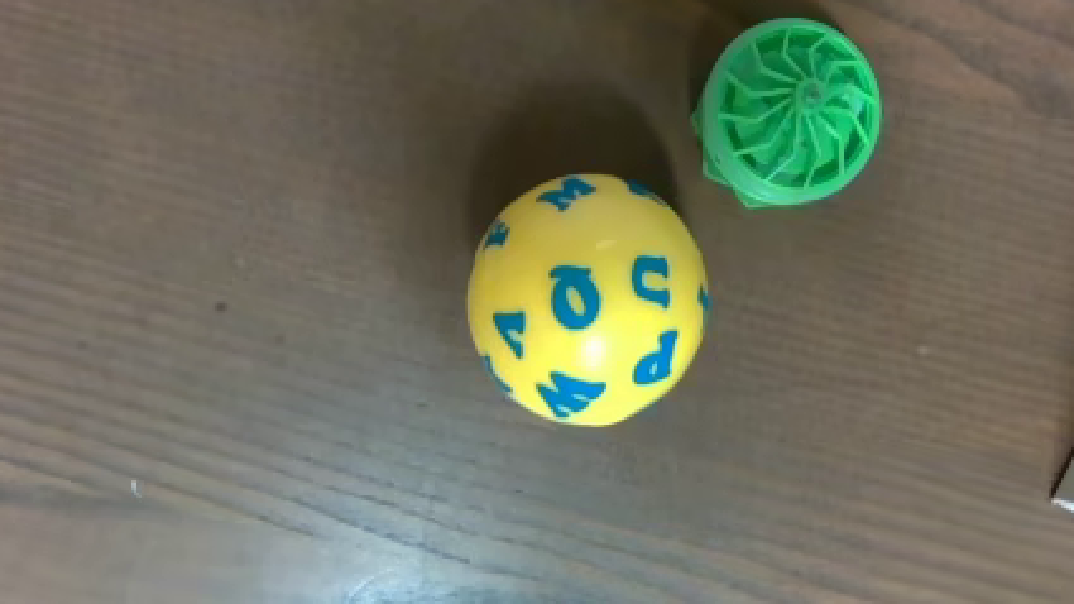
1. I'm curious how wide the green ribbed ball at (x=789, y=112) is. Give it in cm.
Something like 5.2cm.
